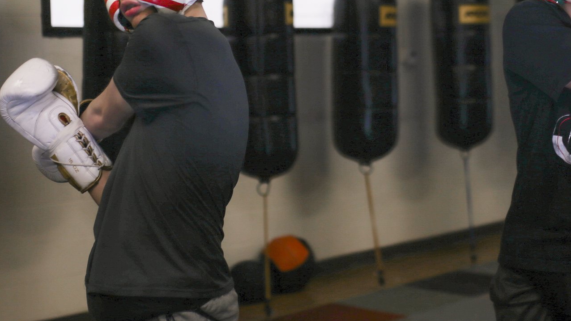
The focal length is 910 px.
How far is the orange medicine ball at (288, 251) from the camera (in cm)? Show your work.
Opposite edges: (272, 263), (303, 240)
Physical span ≈ 20.8 cm
Span in pixels = √((303 − 272)² + (263 − 240)²) = 39 px
Distance from the camera = focal length × physical span / span in pixels = 910 × 20.8 / 39 = 485.3 cm
